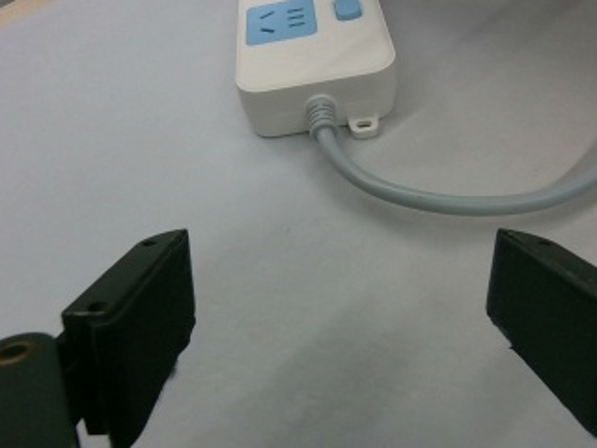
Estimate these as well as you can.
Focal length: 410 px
depth at the spot at <217, 176>: 18.5 centimeters
the spot at <562, 27> distance from the spot at <527, 251>: 18.4 centimeters
depth at the spot at <527, 251>: 8.1 centimeters
viewer distance to the spot at <568, 77>: 18.2 centimeters
the spot at <562, 27> z-depth: 20.3 centimeters
farthest of the spot at <581, 187> and the spot at <530, 294>: the spot at <581, 187>
spatial distance the spot at <530, 294> to the spot at <217, 176>: 13.9 centimeters
